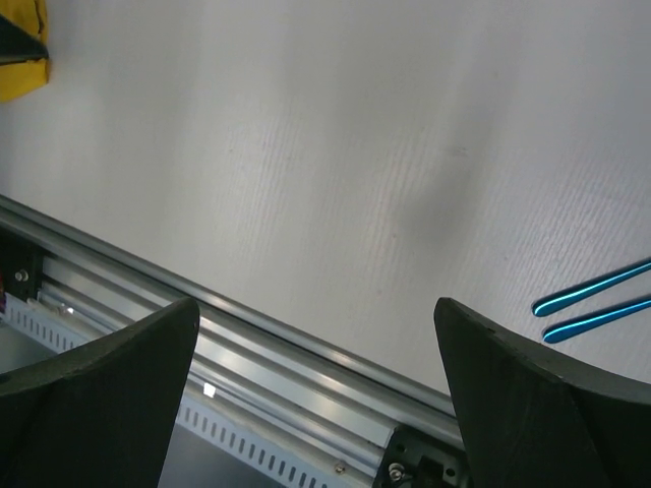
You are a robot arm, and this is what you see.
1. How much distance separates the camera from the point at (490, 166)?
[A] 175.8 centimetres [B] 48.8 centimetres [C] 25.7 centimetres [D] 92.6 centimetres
C
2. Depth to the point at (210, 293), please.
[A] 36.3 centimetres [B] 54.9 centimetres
A
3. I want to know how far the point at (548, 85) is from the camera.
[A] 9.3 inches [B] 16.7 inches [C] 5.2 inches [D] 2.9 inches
A
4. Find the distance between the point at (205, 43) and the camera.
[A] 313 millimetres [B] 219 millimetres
A
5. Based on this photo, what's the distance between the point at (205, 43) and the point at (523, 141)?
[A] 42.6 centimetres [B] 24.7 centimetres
B
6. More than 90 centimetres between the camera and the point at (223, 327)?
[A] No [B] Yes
A
